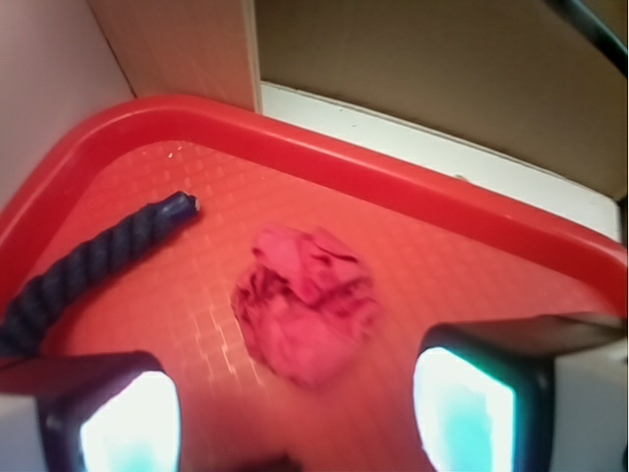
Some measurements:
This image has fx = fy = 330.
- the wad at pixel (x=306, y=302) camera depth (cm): 10
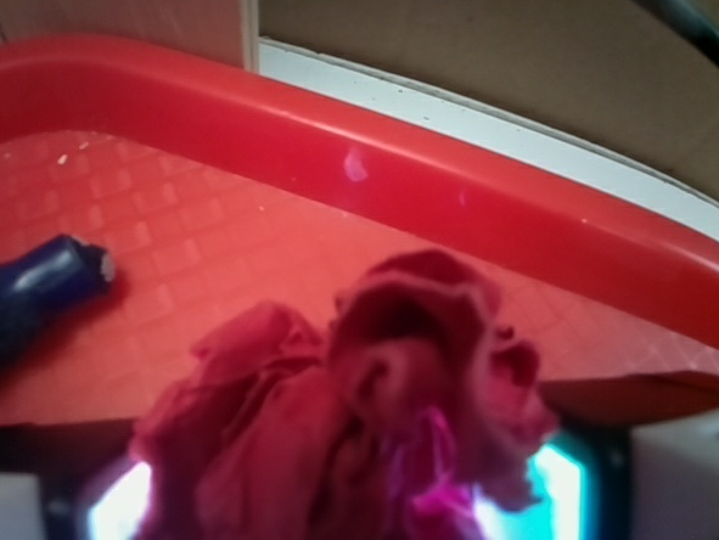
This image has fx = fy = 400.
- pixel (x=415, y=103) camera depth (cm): 13
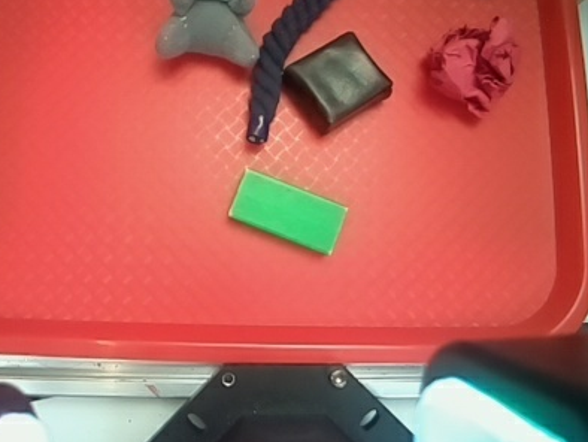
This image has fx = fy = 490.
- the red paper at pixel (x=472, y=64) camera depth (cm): 28
